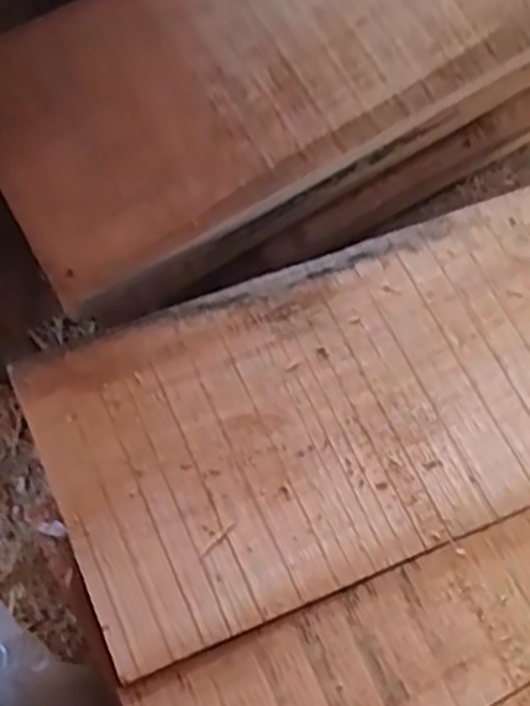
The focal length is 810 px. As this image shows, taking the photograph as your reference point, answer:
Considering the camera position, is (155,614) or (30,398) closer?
(155,614)

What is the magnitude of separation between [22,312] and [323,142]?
305mm

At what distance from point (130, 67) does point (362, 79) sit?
20.0cm

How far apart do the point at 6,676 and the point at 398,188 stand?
0.55 metres

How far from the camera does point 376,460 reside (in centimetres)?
57.3

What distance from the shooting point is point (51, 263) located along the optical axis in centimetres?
68.4

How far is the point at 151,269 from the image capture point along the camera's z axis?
68.5 cm

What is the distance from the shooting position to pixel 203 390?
1.969 feet

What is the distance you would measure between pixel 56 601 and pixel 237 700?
220 mm

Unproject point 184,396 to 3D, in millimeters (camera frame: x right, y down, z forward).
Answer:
(-58, 34, 599)

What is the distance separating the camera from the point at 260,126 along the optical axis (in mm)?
727

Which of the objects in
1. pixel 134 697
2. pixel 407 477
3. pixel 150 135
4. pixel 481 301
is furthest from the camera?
pixel 150 135

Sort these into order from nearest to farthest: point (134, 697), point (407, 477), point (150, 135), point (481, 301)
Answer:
point (134, 697) < point (407, 477) < point (481, 301) < point (150, 135)

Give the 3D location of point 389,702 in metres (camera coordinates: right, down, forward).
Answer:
(0.080, 0.225, 0.493)

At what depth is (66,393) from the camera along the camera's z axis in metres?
0.60

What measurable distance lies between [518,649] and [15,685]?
1.151 feet

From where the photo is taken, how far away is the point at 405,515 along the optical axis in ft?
1.81

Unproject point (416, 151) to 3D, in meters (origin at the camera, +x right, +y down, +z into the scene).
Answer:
(0.141, -0.182, 0.768)

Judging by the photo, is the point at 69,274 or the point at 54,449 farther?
the point at 69,274

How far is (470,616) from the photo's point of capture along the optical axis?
51.8 centimetres

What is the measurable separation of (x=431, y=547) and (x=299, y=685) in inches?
5.13

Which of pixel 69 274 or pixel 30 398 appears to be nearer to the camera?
pixel 30 398

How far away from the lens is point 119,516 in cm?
55.2
